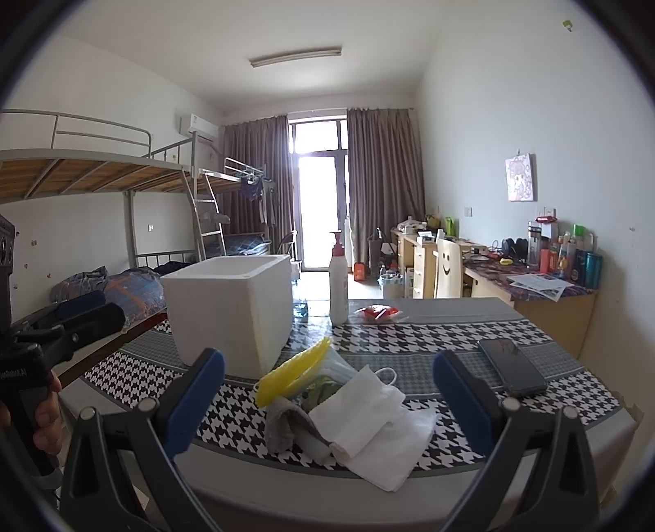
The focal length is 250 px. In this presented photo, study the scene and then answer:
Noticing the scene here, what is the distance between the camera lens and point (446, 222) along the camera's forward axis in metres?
2.519

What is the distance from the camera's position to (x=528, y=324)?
17.34 inches

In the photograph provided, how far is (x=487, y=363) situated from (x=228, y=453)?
1.314ft

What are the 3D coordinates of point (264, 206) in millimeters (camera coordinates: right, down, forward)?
(-955, -1076, 3565)

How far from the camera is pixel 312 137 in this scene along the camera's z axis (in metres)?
3.752

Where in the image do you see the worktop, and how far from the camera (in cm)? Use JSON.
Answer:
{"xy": [430, 331], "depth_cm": 48.1}

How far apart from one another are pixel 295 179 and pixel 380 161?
1.410m

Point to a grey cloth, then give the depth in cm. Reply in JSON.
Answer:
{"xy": [287, 420], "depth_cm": 22.9}

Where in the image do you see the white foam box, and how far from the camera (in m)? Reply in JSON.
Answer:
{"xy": [230, 310], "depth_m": 0.321}

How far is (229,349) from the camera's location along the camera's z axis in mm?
340

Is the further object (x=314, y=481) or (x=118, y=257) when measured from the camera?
(x=118, y=257)

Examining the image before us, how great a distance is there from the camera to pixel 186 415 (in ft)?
0.219

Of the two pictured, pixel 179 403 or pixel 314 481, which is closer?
pixel 179 403

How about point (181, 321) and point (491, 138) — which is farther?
point (491, 138)

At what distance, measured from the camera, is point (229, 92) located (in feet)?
9.597

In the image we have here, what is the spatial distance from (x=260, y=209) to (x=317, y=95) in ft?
7.200

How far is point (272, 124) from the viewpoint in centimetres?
355.6

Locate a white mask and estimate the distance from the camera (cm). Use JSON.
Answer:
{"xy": [367, 417], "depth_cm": 24.2}

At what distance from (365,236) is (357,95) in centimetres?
243.3

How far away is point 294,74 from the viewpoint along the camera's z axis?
2.691m

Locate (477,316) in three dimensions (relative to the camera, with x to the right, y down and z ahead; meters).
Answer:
(0.358, 0.090, 0.523)
